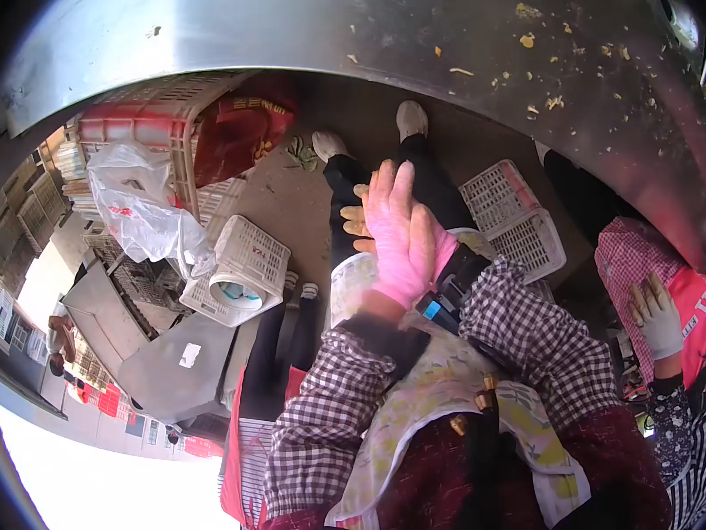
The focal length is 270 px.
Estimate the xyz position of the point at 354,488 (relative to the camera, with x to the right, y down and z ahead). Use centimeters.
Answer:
(-0.2, 17.4, 15.9)

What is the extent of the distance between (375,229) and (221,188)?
21.51 inches

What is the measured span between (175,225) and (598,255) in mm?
886

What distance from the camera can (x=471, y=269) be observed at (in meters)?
0.290

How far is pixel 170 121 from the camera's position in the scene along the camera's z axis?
11.45 inches

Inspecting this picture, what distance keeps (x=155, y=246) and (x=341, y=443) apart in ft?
1.523

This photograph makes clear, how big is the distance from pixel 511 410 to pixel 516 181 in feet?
2.612

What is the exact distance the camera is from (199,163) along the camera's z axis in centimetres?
65.7

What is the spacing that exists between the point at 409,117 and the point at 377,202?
575 millimetres

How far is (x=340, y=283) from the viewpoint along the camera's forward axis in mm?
558

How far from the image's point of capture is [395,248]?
308 millimetres

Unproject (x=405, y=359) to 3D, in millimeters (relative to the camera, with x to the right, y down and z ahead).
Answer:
(65, 118, 321)

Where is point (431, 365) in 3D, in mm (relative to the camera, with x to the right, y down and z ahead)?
(94, 122, 304)

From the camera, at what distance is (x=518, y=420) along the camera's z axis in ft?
0.536

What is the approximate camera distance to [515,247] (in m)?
0.984

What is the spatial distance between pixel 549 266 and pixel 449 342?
2.645 ft

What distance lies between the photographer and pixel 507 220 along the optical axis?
0.722 metres

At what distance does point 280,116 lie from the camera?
24.34 inches
